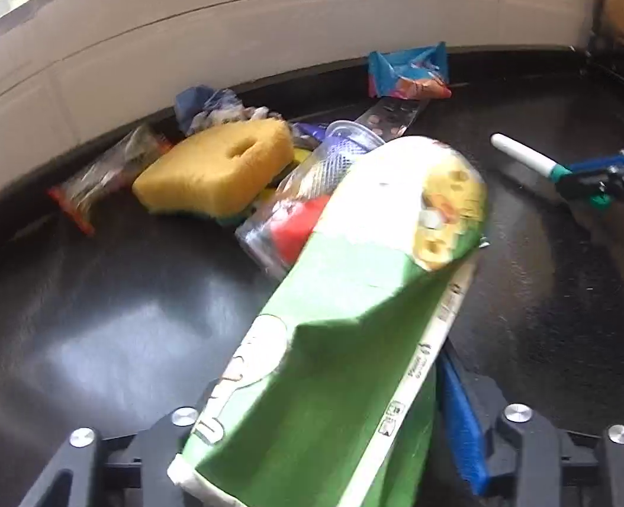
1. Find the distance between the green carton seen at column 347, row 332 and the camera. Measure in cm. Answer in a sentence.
The green carton seen at column 347, row 332 is at a depth of 8.2cm.
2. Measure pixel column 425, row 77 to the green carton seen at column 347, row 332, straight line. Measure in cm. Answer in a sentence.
Pixel column 425, row 77 and the green carton seen at column 347, row 332 are 26.0cm apart.
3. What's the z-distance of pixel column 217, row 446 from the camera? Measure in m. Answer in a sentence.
Pixel column 217, row 446 has a depth from the camera of 0.062m.
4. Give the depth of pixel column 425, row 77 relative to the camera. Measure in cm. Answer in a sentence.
The range from the camera to pixel column 425, row 77 is 26.6cm.
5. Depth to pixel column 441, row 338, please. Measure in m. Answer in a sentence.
Measured from the camera, pixel column 441, row 338 is 0.093m away.
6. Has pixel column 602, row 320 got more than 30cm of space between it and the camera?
No.
